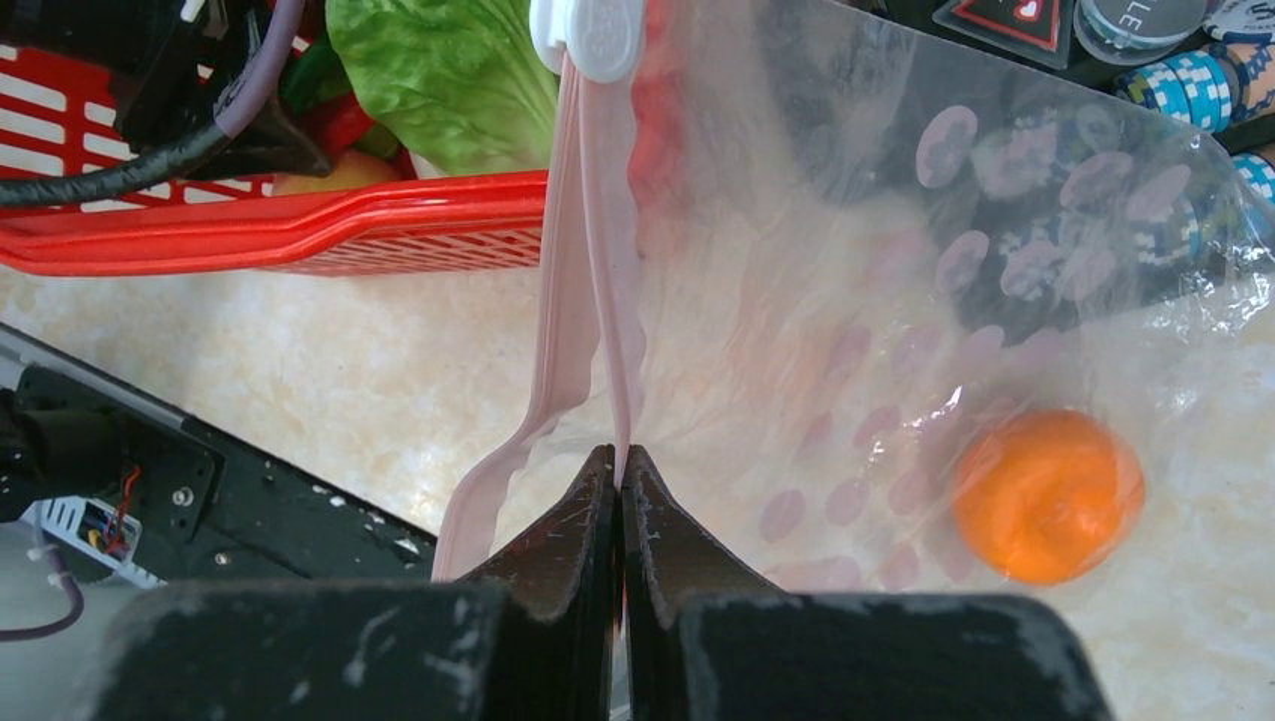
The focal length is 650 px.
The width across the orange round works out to 9.4 cm.
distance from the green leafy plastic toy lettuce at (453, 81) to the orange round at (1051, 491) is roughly 33.9 cm
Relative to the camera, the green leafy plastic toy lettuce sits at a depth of 23.2 cm.
